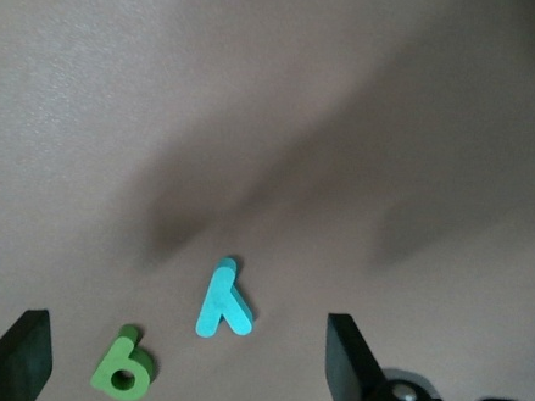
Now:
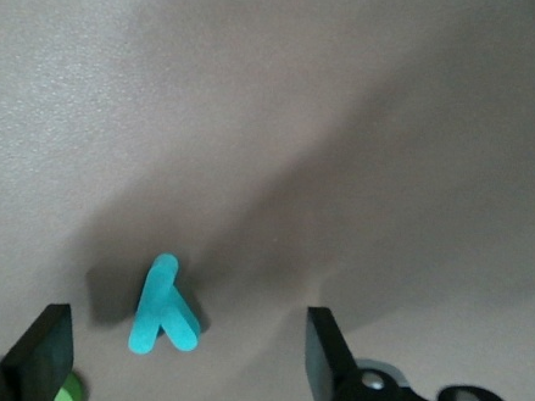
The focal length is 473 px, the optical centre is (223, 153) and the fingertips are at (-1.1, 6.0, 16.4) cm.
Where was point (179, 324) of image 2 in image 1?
[237, 313]
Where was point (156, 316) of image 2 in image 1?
[218, 307]
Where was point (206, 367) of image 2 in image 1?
[258, 348]
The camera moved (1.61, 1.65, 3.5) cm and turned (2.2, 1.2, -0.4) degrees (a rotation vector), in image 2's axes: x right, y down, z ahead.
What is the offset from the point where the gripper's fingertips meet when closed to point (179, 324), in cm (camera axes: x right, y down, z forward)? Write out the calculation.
Same point in image 1: (237, 313)
Lens distortion: small
Corrected for the turn = (237, 313) rotated by (-2.2, -1.2, 0.4) degrees = (226, 334)
Parallax in x = 226 - 179 = 47 px
Pixels from centre = 226 - 223 = 3 px
Depth = (focal length * move right - pixels from centre * move ahead) / parallax = (473 * 1.61 - 3 * 3.5) / 47 = (761.53 - 10.5) / 47 = 751.03 / 47 = 16.0 cm
Right of the camera = (x - centre x) * depth / focal length = (179 - 223) * 16.0 / 473 = -1.5 cm
Down from the camera = (y - centre y) * depth / focal length = (324 - 153) * 16.0 / 473 = 5.8 cm
Offset = (right, down, depth) - fingertips = (-1.5, 5.8, 16.0) - (-1.1, 6.0, 16.4) = (-0.4, -0.2, -0.4) cm
Between the fingers? yes
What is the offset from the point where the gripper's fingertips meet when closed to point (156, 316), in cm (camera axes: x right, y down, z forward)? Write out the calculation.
Same point in image 1: (218, 307)
Lens distortion: small
Corrected for the turn = (218, 307) rotated by (-2.2, -1.2, 0.4) degrees = (207, 327)
Parallax in x = 207 - 156 = 51 px
Pixels from centre = 207 - 223 = -16 px
Depth = (focal length * move right - pixels from centre * move ahead) / parallax = (473 * 1.61 - (-16) * 3.5) / 51 = (761.53 - (-56)) / 51 = 817.53 / 51 = 16.0 cm
Right of the camera = (x - centre x) * depth / focal length = (156 - 223) * 16.0 / 473 = -2.3 cm
Down from the camera = (y - centre y) * depth / focal length = (316 - 153) * 16.0 / 473 = 5.5 cm
Offset = (right, down, depth) - fingertips = (-2.3, 5.5, 16.0) - (-1.1, 6.0, 16.4) = (-1.2, -0.5, -0.4) cm
Between the fingers? yes
